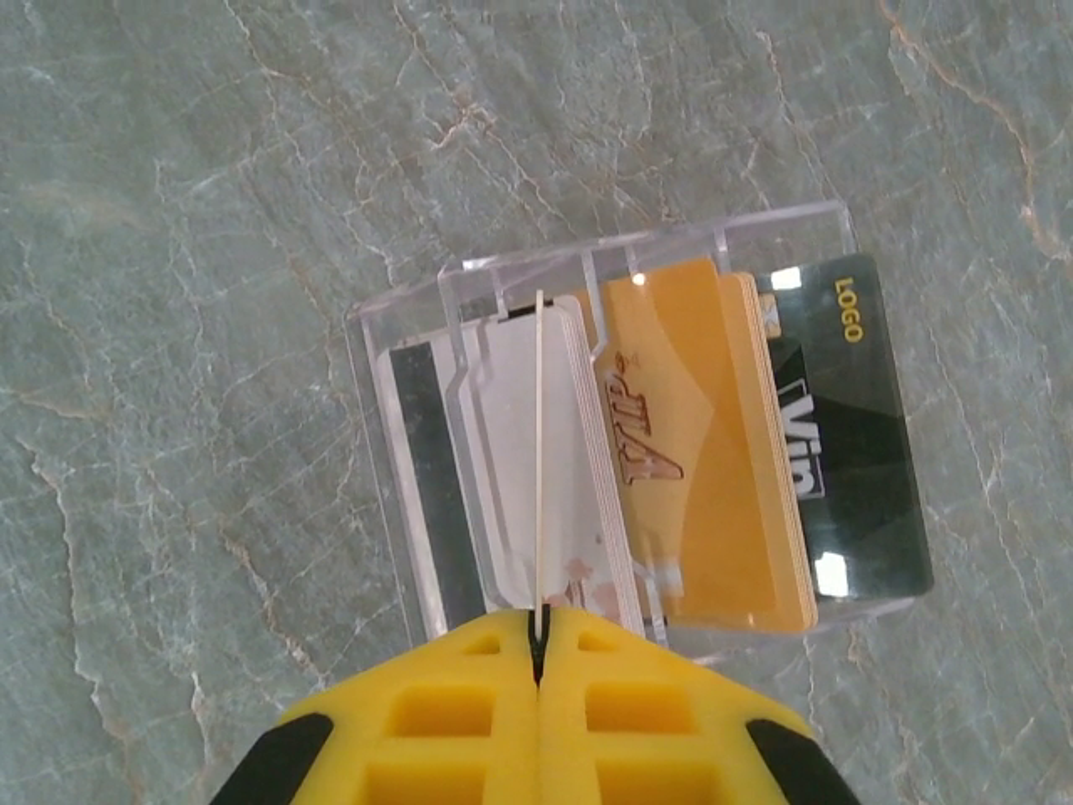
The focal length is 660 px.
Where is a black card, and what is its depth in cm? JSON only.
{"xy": [829, 344], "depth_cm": 16.2}
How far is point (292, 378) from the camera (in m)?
0.177
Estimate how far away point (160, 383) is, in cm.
16.6
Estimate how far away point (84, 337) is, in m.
0.161
